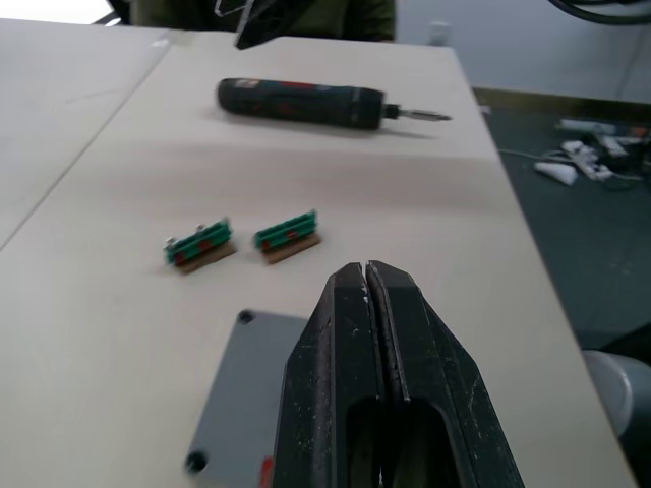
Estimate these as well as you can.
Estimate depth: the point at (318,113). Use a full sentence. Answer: From the look of it, the point at (318,113) is 400 mm from the camera.
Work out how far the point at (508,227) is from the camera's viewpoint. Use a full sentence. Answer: The photo places the point at (508,227) at a depth of 321 mm.
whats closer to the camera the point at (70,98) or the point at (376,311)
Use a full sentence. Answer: Out of the point at (70,98) and the point at (376,311), closest to the camera is the point at (376,311).
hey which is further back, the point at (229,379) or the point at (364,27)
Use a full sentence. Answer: When the point at (229,379) and the point at (364,27) are compared by camera distance, the farther is the point at (364,27).
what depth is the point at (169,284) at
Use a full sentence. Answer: The distance from the camera to the point at (169,284) is 267 mm.
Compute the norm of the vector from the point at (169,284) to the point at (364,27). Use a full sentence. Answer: The Euclidean distance from the point at (169,284) to the point at (364,27) measures 747 mm.
